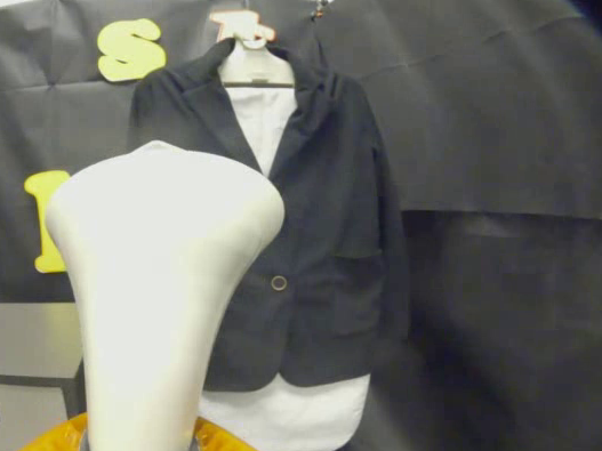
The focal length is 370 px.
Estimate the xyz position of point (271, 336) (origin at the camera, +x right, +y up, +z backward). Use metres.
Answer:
(-0.040, -0.197, -0.557)

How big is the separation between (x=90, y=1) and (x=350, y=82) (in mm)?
828

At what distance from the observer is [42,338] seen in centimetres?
40.8

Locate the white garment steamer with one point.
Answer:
(151, 311)

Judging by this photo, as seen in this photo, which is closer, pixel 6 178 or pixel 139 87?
pixel 139 87

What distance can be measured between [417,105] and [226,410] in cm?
81.6

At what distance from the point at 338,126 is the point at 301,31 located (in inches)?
27.37

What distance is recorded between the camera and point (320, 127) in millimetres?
616

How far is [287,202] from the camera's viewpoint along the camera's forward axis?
0.598 meters

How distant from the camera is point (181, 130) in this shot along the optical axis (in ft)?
1.816

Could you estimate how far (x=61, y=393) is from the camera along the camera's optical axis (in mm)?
312

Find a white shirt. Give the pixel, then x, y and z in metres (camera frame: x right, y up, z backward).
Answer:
[288, 413], at (0.006, -0.356, -0.553)

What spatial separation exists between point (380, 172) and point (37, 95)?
895 mm

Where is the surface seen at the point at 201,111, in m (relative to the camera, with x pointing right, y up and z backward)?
(-0.142, 0.211, -0.551)

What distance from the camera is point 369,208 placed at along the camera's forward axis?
640 mm

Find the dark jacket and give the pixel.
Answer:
[316, 231]

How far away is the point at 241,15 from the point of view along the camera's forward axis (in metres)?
0.967

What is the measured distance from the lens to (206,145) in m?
0.554

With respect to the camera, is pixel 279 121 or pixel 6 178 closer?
pixel 279 121

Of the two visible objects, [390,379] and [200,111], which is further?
[390,379]
